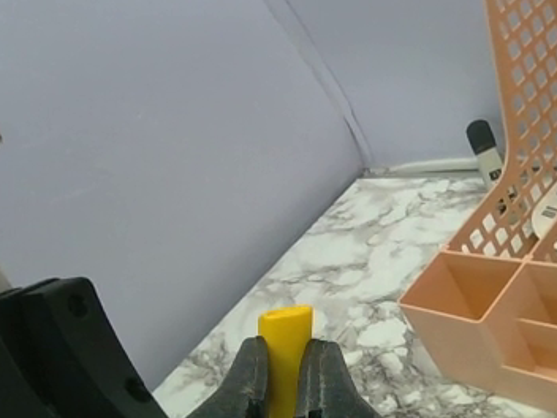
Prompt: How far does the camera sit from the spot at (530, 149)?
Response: 559 millimetres

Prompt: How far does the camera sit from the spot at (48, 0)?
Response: 715 millimetres

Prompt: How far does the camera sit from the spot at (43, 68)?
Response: 713 millimetres

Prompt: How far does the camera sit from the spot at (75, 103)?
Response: 731 millimetres

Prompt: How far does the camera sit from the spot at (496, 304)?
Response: 417 millimetres

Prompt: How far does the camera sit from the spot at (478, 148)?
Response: 691 millimetres

